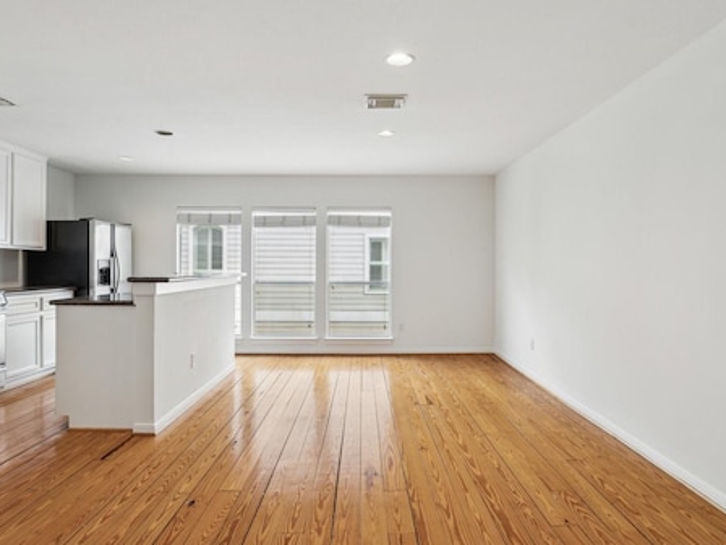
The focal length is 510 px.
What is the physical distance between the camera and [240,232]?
679 centimetres

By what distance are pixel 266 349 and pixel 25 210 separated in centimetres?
315

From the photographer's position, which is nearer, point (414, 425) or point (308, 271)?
point (414, 425)

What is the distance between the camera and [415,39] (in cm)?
273

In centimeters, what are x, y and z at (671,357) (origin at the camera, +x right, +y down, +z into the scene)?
(179, 49, 292)

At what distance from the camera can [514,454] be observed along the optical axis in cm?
318

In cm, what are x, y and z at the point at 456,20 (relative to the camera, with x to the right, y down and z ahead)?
(46, -125, 251)

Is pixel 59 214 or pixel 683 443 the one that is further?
pixel 59 214

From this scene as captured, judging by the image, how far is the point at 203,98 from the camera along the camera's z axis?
3.68 metres

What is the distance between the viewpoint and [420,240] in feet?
22.2

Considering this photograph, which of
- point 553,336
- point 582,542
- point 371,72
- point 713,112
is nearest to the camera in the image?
point 582,542

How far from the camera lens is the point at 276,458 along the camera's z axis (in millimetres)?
3128

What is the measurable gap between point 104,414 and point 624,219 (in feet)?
12.8

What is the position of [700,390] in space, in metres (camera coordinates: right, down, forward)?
(1.78, 0.62, 2.67)

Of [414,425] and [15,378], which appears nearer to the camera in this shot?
[414,425]

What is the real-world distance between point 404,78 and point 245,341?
178 inches

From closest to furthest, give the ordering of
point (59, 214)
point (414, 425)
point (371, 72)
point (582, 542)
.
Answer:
point (582, 542), point (371, 72), point (414, 425), point (59, 214)

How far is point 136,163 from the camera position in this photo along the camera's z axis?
5919mm

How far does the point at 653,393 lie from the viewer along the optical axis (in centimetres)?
310

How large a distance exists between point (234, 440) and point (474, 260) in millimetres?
4272

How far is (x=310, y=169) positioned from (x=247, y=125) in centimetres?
191

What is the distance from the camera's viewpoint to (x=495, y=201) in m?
6.72

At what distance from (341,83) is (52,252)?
426 cm
